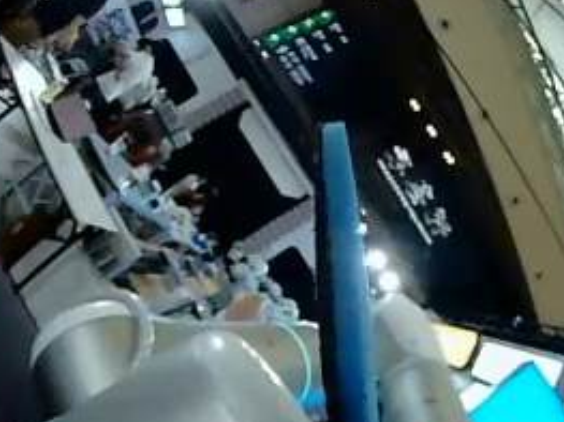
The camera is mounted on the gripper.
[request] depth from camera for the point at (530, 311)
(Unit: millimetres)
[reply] 5733 millimetres from the camera.
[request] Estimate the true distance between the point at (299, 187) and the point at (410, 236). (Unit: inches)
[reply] Straight line: 69.4 inches.
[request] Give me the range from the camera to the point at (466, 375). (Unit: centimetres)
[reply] It's roughly 482.6 centimetres from the lens.
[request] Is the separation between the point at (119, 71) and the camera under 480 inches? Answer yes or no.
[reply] Yes
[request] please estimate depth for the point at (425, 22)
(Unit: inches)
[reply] The camera is 216.7 inches from the point at (425, 22).
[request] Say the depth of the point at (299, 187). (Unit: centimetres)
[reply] Roughly 645.3 centimetres.
